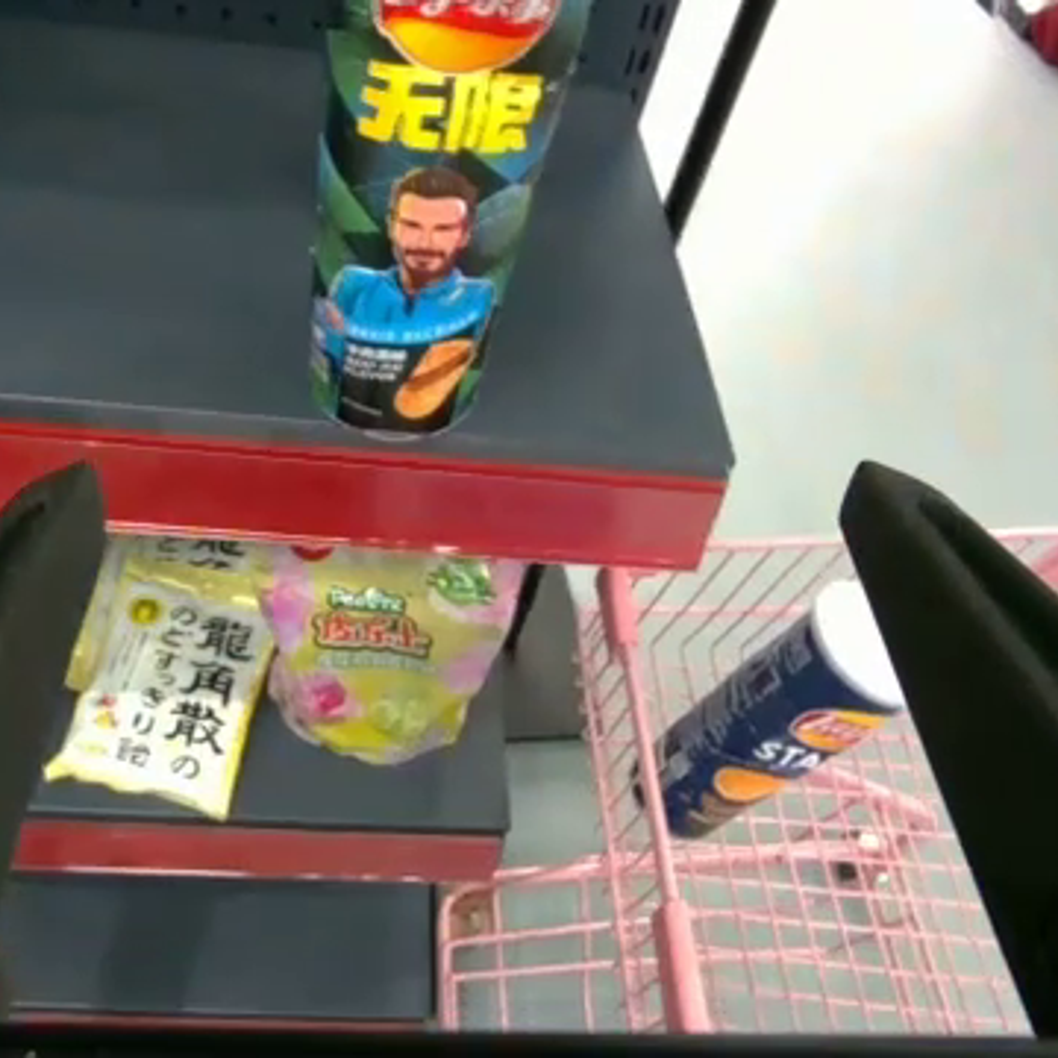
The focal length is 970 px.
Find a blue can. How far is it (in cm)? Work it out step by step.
Pixel: (803, 700)
Edge pixels: (739, 672), (809, 769)
Span in pixels = √((809 − 739)² + (769 − 672)²) = 120 px
True span ≈ 6.5 cm
Depth = focal length × true span / span in pixels = 970 × 6.5 / 120 = 52.5 cm
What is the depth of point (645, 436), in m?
0.37
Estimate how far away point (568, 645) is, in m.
1.35
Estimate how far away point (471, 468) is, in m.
0.36
